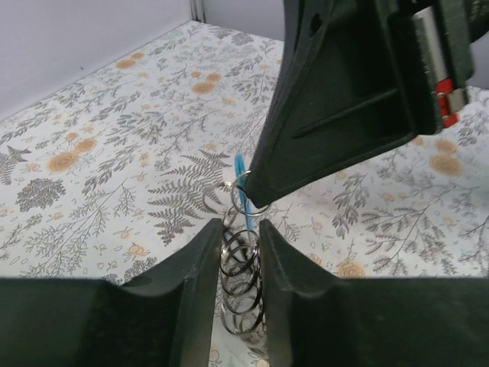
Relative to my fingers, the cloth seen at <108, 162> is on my left.
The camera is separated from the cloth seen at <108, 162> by 419 mm.
